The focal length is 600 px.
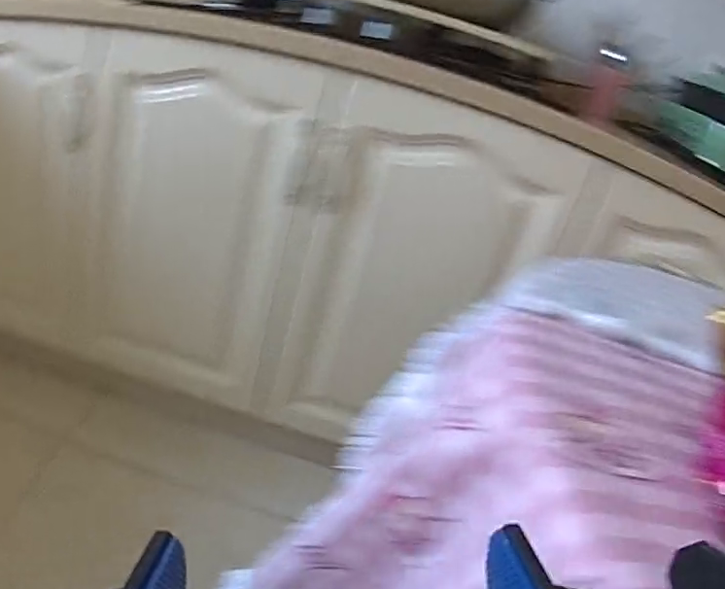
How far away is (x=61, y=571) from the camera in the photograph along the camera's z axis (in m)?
0.797

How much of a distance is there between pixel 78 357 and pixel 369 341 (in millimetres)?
614

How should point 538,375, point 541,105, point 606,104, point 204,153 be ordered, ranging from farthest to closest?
point 606,104, point 204,153, point 541,105, point 538,375

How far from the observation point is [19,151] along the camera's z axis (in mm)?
956

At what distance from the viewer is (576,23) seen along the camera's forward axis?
123.3 cm

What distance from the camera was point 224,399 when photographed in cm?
113.0

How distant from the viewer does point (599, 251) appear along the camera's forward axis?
0.891 metres

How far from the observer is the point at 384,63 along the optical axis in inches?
32.16

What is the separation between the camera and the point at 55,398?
1.136m

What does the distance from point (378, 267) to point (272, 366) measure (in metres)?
0.281

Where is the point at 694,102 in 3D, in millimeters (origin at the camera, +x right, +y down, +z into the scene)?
(638, -394, 996)

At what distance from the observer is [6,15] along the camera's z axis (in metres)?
0.839

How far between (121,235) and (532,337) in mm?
860

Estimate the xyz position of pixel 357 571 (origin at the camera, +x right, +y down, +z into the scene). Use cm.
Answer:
(-0.2, 17.4, 35.0)

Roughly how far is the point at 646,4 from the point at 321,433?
1224 millimetres

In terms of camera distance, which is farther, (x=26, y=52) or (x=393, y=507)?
(x=26, y=52)

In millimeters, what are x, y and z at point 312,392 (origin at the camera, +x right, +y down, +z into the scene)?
(-92, 179, 1090)

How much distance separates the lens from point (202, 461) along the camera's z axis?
43.64 inches

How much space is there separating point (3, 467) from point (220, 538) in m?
0.437

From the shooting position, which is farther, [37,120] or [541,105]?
[37,120]

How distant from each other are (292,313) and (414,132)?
1.225 feet

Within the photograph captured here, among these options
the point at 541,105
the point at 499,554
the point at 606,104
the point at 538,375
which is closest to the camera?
the point at 499,554
